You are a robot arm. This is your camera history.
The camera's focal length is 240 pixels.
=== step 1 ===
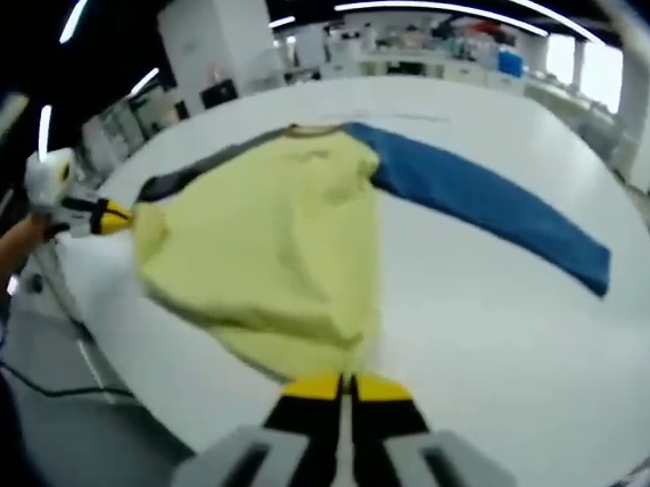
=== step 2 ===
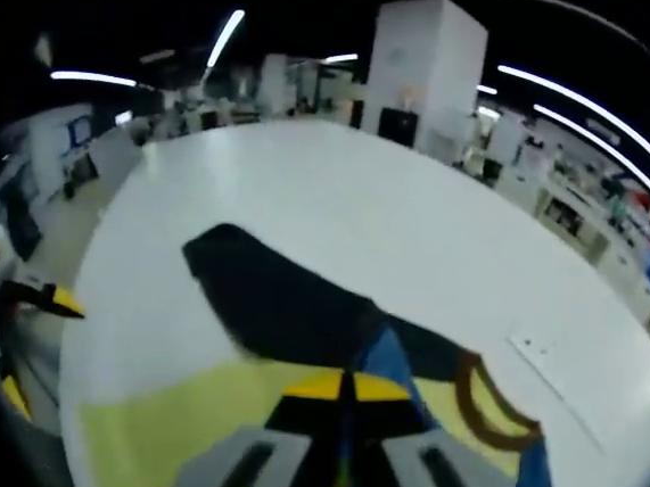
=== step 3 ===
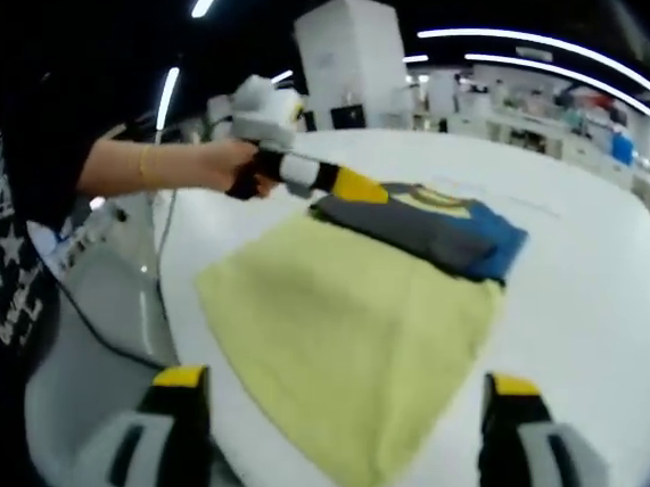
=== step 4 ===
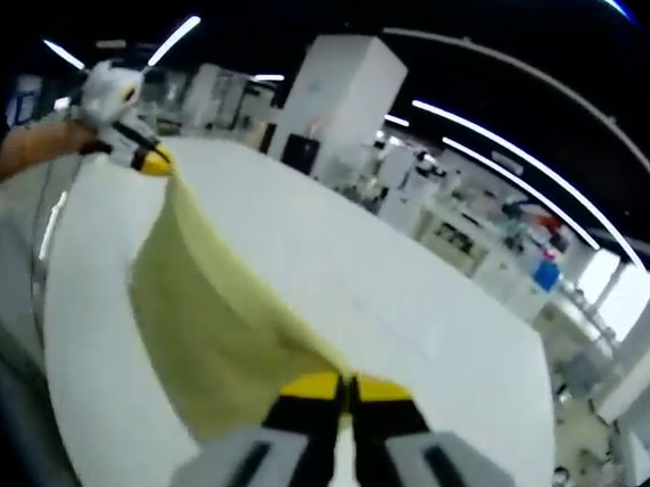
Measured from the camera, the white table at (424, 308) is 558 mm away.
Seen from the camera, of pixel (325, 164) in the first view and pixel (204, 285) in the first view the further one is pixel (325, 164) in the first view.
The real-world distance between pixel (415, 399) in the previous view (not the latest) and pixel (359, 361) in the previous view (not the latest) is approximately 60 mm.
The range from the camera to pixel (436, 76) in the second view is 1882 mm.
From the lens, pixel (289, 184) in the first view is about 281 mm away.
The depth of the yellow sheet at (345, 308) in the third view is 242 mm.
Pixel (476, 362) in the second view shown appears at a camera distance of 198 mm.
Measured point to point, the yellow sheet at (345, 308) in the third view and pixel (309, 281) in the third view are 68 mm apart.
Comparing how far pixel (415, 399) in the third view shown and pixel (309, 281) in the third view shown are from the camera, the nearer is pixel (415, 399) in the third view shown.
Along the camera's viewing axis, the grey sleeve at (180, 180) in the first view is 388 mm out.
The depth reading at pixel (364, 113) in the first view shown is 464 mm.
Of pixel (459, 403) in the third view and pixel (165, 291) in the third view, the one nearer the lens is pixel (459, 403) in the third view.
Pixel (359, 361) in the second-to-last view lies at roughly 187 mm from the camera.
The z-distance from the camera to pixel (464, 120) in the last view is 3849 mm.
